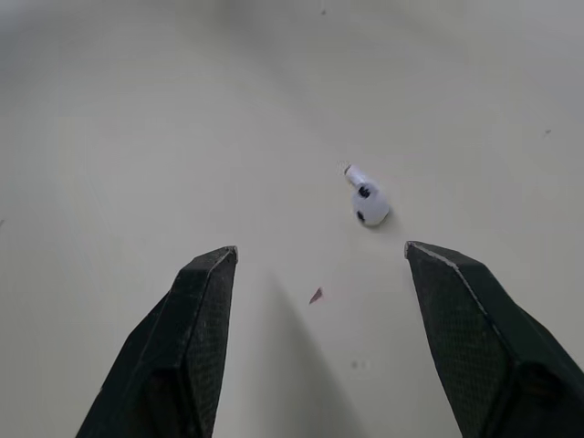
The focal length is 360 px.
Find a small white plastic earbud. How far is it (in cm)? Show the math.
Location: (370, 203)
Edges: (352, 202), (378, 186)
Size in pixels = sqrt((378 - 352)**2 + (202 - 186)**2) = 31 px
Actual size ~ 1.4 cm
Distance from the camera = focal length * actual size / size in pixels = 360 * 1.4 / 31 = 16.3 cm
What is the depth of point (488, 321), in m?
0.063
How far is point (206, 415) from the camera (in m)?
0.068
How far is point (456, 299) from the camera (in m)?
0.073
